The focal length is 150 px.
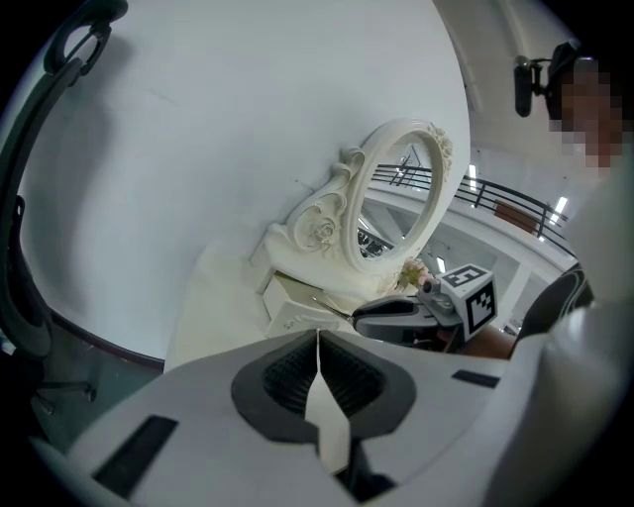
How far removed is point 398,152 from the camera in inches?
155.02

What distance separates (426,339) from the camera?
149mm

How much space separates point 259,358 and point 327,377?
0.062 m

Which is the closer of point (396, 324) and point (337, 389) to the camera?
point (337, 389)

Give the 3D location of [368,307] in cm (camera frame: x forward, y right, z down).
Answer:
(21.1, 7.7, 7.9)

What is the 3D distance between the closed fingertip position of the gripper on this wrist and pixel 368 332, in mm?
98

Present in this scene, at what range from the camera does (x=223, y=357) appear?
0.199ft

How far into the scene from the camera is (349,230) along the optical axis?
448 millimetres

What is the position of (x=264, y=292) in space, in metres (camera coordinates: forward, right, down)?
(0.304, -0.112, 0.080)

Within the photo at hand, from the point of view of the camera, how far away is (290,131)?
298mm

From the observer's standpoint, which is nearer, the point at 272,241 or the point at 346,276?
the point at 272,241

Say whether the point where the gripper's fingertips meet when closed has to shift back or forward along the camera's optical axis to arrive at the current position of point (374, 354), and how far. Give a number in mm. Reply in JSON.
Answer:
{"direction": "back", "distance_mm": 43}

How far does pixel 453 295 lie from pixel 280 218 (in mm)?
389

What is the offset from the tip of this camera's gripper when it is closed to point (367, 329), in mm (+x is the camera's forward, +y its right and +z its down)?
(65, 57, 42)

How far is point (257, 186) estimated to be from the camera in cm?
32.8

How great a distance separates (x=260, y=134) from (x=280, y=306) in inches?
14.47

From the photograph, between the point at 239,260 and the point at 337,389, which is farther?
the point at 239,260

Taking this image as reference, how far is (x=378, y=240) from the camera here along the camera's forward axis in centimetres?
378.2

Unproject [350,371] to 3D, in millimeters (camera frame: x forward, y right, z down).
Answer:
(72, 19, 67)

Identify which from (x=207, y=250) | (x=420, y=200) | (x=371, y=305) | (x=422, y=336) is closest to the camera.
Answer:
(x=422, y=336)

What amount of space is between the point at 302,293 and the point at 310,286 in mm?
26

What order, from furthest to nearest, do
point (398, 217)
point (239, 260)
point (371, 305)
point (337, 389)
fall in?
point (398, 217) > point (239, 260) > point (371, 305) > point (337, 389)

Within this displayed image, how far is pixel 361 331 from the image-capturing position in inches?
7.07

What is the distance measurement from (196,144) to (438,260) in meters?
4.967

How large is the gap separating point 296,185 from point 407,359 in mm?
399

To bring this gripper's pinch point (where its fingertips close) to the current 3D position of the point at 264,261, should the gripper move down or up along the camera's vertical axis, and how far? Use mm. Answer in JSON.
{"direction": "up", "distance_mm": 38}

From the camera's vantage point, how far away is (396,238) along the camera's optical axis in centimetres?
389.7
